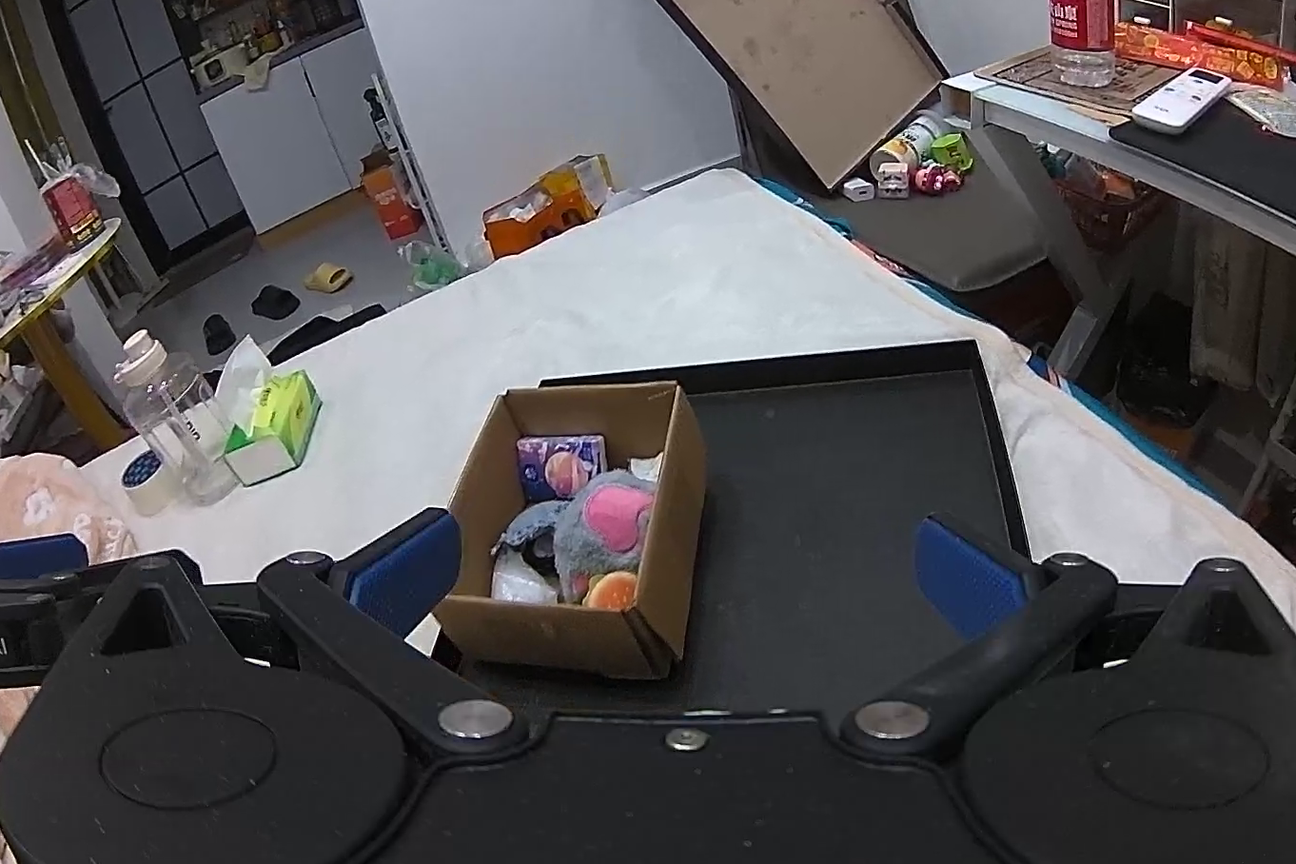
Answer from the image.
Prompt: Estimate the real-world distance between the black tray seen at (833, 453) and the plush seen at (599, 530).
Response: approx. 21.5 centimetres

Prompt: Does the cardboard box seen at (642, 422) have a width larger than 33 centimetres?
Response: no

